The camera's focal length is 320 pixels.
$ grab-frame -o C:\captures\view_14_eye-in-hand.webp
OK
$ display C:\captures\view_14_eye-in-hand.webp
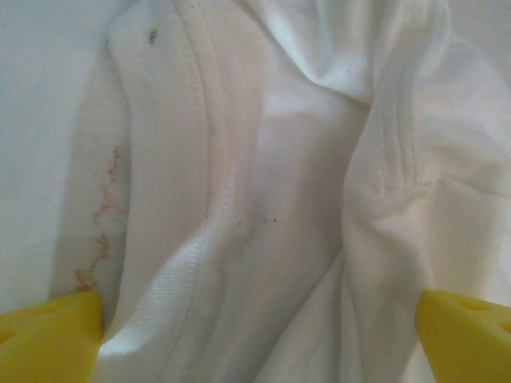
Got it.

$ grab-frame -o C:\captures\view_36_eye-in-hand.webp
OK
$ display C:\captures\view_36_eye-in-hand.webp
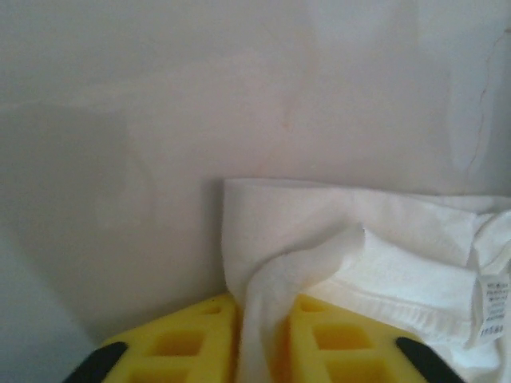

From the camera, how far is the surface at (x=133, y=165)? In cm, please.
The picture puts the surface at (x=133, y=165) at a depth of 7.2 centimeters.
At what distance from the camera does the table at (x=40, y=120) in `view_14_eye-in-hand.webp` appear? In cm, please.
The distance between the lens and the table at (x=40, y=120) in `view_14_eye-in-hand.webp` is 8.3 centimeters.
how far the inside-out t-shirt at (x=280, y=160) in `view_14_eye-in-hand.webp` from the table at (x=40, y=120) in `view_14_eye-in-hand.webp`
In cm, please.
Taking depth into account, the inside-out t-shirt at (x=280, y=160) in `view_14_eye-in-hand.webp` and the table at (x=40, y=120) in `view_14_eye-in-hand.webp` are 6.8 centimeters apart.
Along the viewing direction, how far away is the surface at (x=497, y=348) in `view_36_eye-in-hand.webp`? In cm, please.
The estimated depth of the surface at (x=497, y=348) in `view_36_eye-in-hand.webp` from the camera is 16.4 centimeters.
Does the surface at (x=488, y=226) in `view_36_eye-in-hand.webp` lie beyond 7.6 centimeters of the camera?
Yes
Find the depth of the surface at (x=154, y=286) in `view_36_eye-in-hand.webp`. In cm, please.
Measured from the camera, the surface at (x=154, y=286) in `view_36_eye-in-hand.webp` is 7.8 centimeters away.
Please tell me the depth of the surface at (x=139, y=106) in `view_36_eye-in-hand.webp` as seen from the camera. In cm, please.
The z-distance from the camera to the surface at (x=139, y=106) in `view_36_eye-in-hand.webp` is 7.2 centimeters.
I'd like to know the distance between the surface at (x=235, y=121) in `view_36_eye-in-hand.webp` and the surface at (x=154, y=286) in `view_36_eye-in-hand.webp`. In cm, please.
A straight line from the surface at (x=235, y=121) in `view_36_eye-in-hand.webp` to the surface at (x=154, y=286) in `view_36_eye-in-hand.webp` would be 4.8 centimeters long.
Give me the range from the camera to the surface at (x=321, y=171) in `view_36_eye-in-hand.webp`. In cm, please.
The distance between the lens and the surface at (x=321, y=171) in `view_36_eye-in-hand.webp` is 10.3 centimeters.
